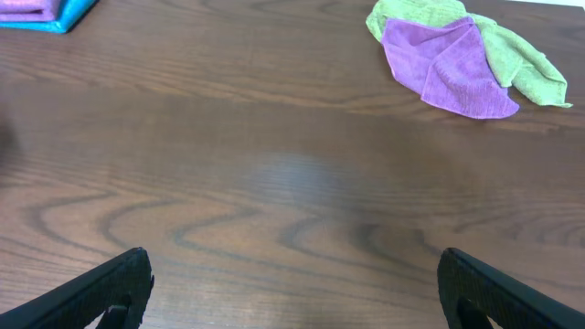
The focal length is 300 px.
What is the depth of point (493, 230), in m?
0.39
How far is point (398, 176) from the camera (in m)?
0.42
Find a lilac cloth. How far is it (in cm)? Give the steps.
Position in the image: (435, 55)
Edges: (409, 88), (484, 49)
Apparent span = √((484 − 409)² + (88 − 49)²) = 85 px
Actual span ≈ 13.1 cm
Depth = focal length × actual span ÷ apparent span = 300 × 13.1 ÷ 85 = 46.2 cm
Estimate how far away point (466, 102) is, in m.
0.45
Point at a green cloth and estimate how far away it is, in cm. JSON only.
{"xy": [523, 68], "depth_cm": 50.4}
